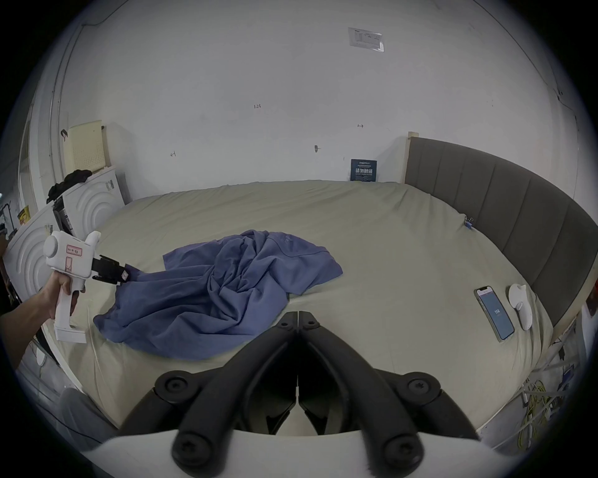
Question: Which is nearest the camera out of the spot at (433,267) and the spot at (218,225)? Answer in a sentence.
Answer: Of the spot at (433,267) and the spot at (218,225), nearest the camera position is the spot at (433,267).

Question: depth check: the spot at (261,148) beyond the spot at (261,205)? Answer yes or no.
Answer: Yes.

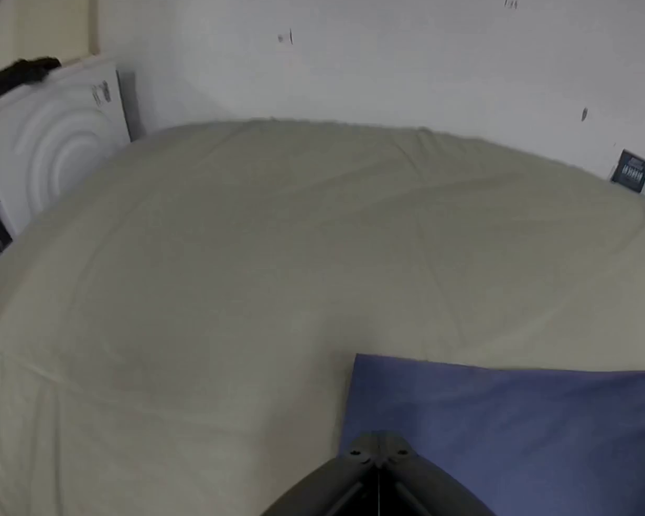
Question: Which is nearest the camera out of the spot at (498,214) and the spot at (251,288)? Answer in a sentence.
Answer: Of the spot at (498,214) and the spot at (251,288), nearest the camera position is the spot at (251,288).

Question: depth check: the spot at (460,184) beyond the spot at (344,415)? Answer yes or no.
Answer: Yes.

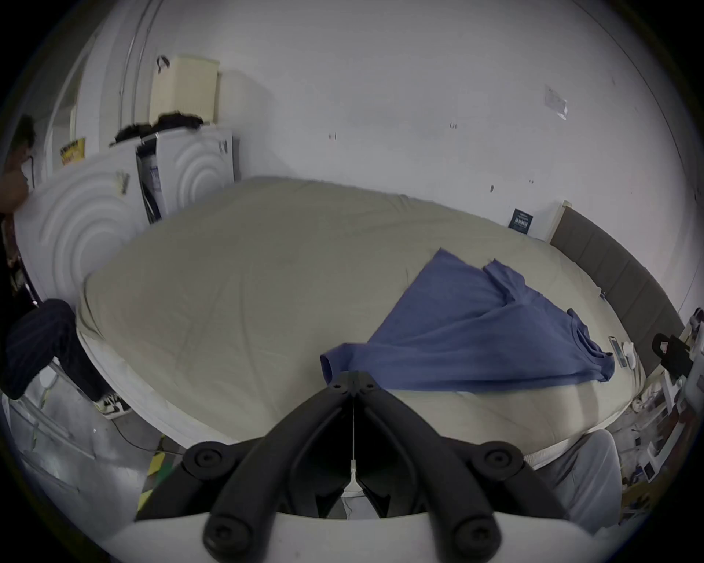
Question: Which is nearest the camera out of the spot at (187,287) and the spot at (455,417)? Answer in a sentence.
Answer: Of the spot at (187,287) and the spot at (455,417), nearest the camera position is the spot at (455,417).

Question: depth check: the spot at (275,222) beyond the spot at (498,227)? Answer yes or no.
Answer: No.

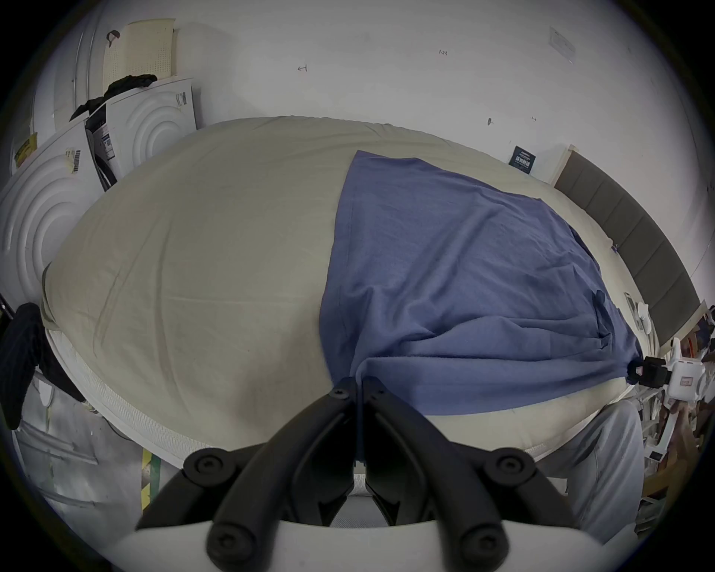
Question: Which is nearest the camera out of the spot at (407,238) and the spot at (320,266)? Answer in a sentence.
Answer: Of the spot at (407,238) and the spot at (320,266), nearest the camera position is the spot at (320,266).

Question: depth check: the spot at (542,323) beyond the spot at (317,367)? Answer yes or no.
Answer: Yes.

